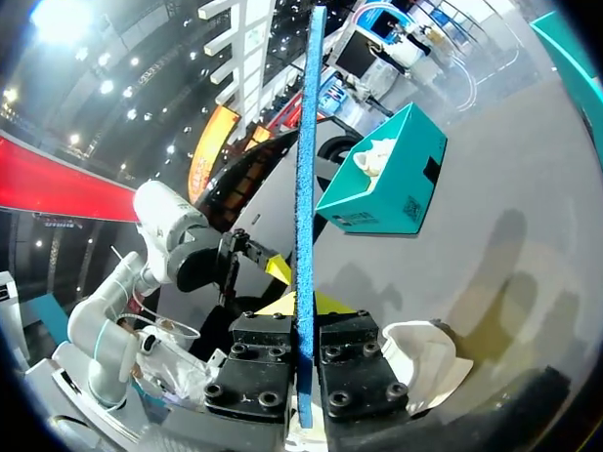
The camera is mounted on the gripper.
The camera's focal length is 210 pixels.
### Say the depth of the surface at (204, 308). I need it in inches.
The surface at (204, 308) sits about 95.2 in away.

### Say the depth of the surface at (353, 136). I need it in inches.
The surface at (353, 136) sits about 113.7 in away.

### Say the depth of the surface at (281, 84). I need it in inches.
The surface at (281, 84) sits about 260.0 in away.

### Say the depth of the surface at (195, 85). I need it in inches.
The surface at (195, 85) sits about 175.6 in away.

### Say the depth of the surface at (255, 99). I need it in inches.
The surface at (255, 99) sits about 252.2 in away.

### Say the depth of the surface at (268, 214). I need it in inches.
The surface at (268, 214) sits about 102.6 in away.

